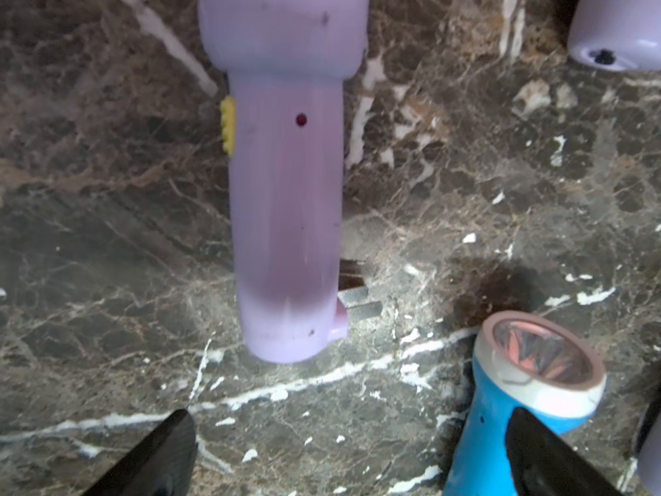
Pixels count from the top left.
In the gripper's forward direction, the gap from the tips to the blue flashlight measures 3 cm.
The TCP must translate sideways to align with the blue flashlight, by 8 cm right.
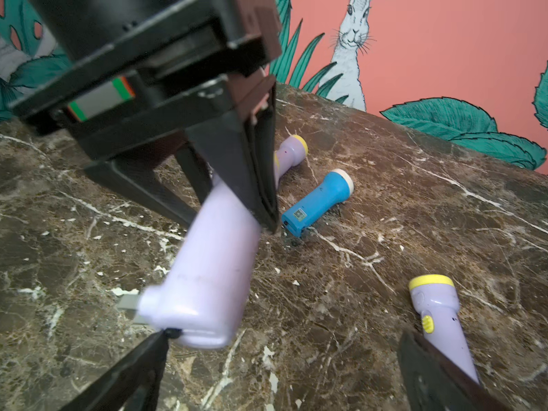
In the gripper's forward direction, the gap from the tips to the blue flashlight measures 26 cm.
The TCP must translate sideways to align with the blue flashlight, by 7 cm right.
